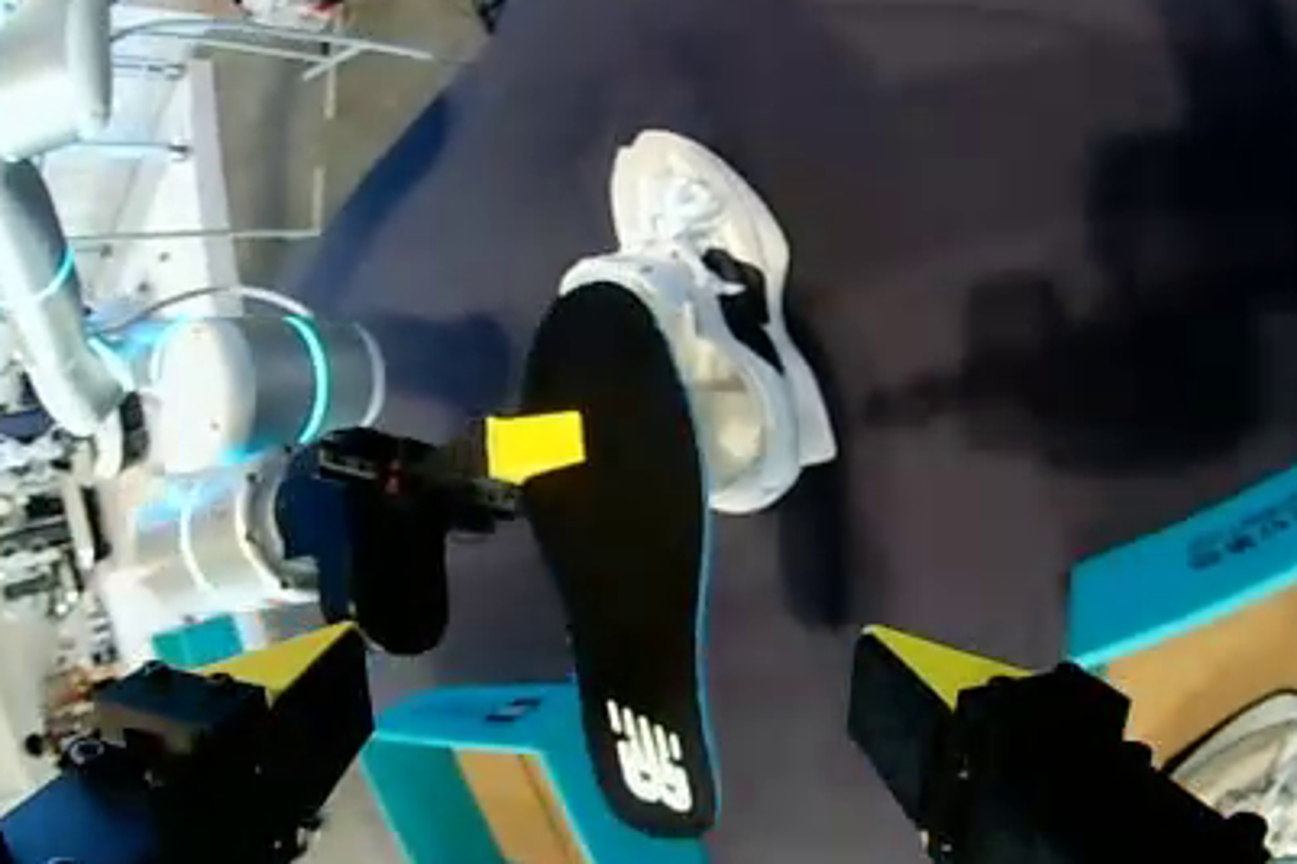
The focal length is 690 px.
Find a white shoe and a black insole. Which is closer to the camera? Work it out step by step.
White shoe: pixel (700, 254), depth ~ 45.5 cm
Black insole: pixel (622, 519), depth ~ 27.0 cm
Compare the depths: 27.0 < 45.5
Answer: black insole
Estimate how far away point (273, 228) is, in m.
2.47
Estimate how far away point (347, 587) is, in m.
0.29
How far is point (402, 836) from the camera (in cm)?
69.7
